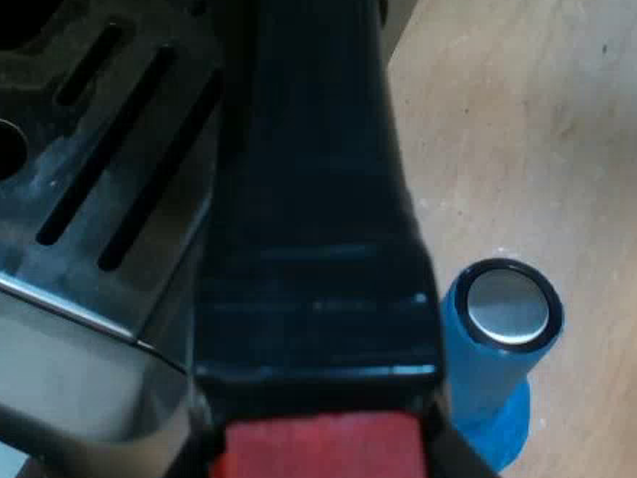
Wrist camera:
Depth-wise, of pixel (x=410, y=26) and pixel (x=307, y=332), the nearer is pixel (x=307, y=332).
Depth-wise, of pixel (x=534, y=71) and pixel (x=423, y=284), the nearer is pixel (x=423, y=284).
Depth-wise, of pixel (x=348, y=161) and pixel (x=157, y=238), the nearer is pixel (x=348, y=161).
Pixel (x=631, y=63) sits 32.7 cm from the camera.
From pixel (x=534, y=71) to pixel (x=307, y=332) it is 25.4 cm.
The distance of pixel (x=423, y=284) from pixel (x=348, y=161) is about 1.8 cm.
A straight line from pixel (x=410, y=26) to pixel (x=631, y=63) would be 8.0 cm long.
